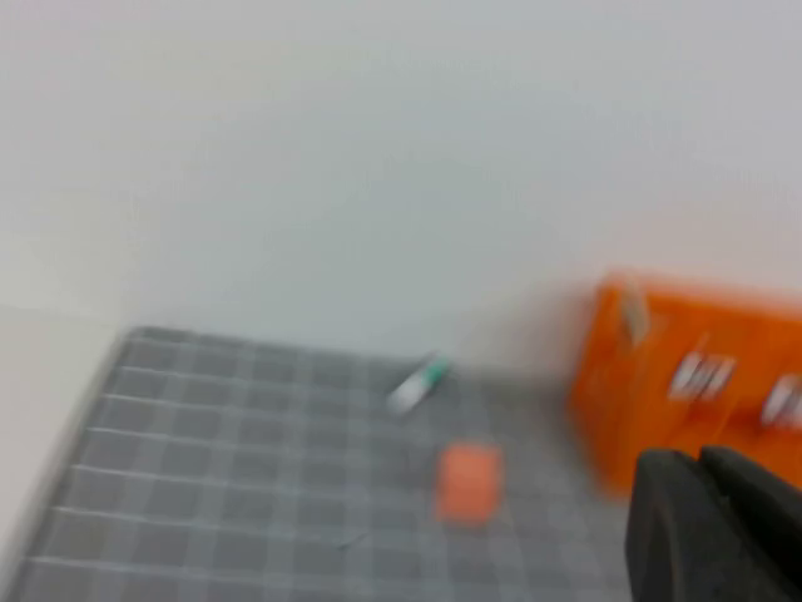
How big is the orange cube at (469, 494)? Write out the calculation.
Actual span ≈ 5.4 cm
Endpoints: (468, 522), (471, 444)
Span in pixels = √((471 − 468)² + (522 − 444)²) = 78 px
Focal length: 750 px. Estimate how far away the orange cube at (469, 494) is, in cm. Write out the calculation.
Distance = focal length × actual span / span in pixels = 750 × 5.4 / 78 = 51.9 cm
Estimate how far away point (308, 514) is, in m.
0.523
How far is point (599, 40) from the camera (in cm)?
55.2
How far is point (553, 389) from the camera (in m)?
0.703
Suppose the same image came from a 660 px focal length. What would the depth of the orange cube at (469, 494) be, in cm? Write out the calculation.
Distance = focal length × actual span / span in pixels = 660 × 5.4 / 78 = 45.7 cm
